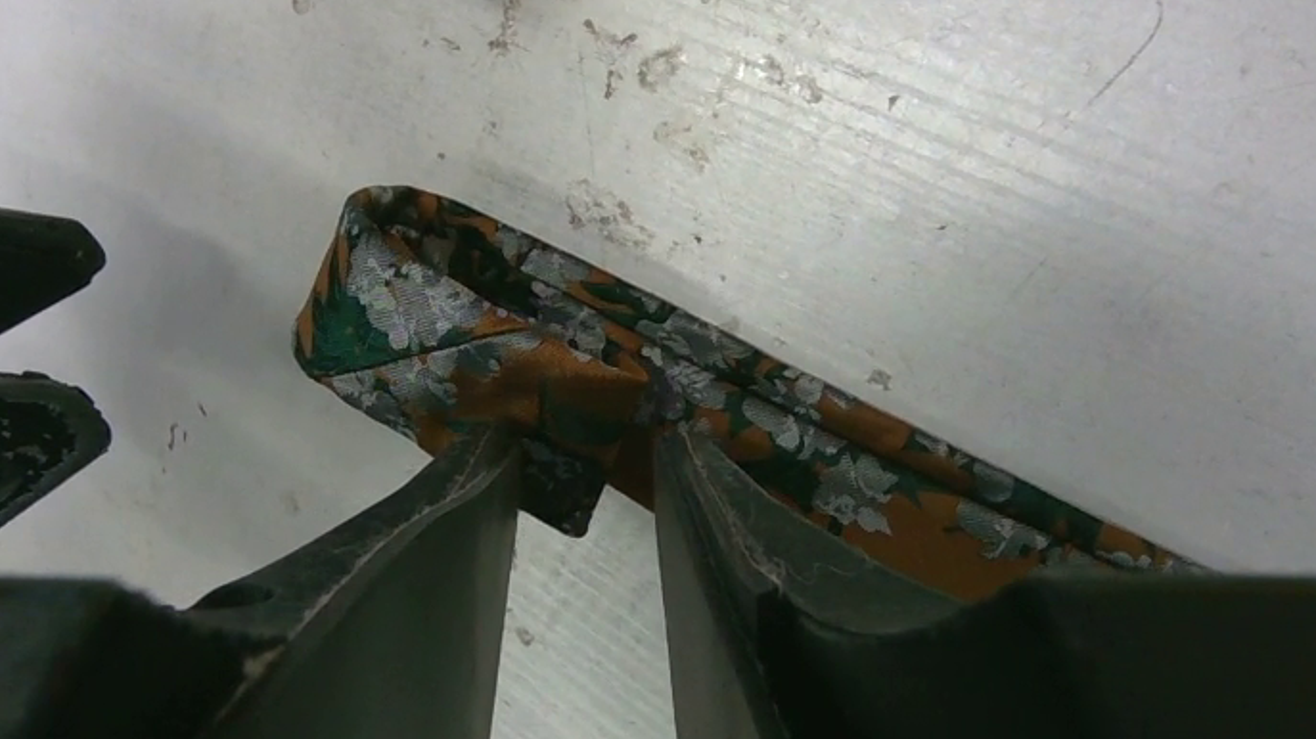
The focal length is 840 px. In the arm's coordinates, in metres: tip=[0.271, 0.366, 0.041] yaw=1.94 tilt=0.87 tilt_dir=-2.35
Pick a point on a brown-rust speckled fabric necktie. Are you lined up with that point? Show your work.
Brown-rust speckled fabric necktie: pixel (466, 330)
Spot straight below the gripper: (582, 441)
Gap right in the picture ≈ -0.018 m
Gap up in the picture ≈ 0.020 m
Picture right, in the arm's axes = (cos(yaw), sin(yaw)) = (cos(1.94), sin(1.94)) = (-0.361, 0.933)
Picture up, in the arm's axes = (-sin(yaw), cos(yaw)) = (-0.933, -0.361)
Move = gap right × picture right + gap up × picture up = -0.018 × (-0.361, 0.933) + 0.020 × (-0.933, -0.361) = (-0.012, -0.024) m
Goal = tip + move = (0.271, 0.366) + (-0.012, -0.024) = (0.259, 0.342) m
Length of the move = √((-0.012)² + (-0.024)²) = 0.027 m
Lined up (within 0.02 m)? 0.027 ≥ 0.02, so no
